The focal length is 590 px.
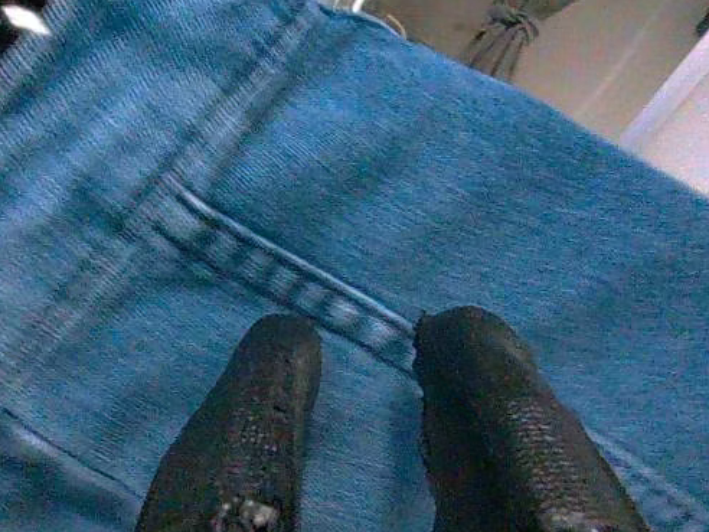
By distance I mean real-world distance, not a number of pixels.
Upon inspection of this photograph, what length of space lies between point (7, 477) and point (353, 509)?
0.220 ft

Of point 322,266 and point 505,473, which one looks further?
point 322,266

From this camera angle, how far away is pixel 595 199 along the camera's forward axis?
12.3 centimetres

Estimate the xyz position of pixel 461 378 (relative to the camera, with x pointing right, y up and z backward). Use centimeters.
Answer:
(1.4, -1.5, -7.6)

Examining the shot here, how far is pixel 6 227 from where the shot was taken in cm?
9.7

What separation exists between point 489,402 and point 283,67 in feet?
0.237

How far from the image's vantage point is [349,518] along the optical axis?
0.112 m

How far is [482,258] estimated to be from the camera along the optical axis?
123 mm

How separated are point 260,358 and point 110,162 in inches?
2.02

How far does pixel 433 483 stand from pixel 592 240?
6.5 centimetres

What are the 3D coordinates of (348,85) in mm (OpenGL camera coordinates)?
(-1, 35, -114)

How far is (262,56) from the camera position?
10.6 cm

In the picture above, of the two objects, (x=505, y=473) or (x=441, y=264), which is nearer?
(x=505, y=473)

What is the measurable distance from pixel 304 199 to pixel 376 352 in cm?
3.4

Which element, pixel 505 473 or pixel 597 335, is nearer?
pixel 505 473

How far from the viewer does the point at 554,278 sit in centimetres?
12.3

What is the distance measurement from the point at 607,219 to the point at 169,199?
0.287 feet

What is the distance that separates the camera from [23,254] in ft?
0.322

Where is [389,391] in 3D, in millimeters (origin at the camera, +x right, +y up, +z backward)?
(7, -25, -117)

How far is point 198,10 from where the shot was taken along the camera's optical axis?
10.2 cm

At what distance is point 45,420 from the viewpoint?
4.22 inches
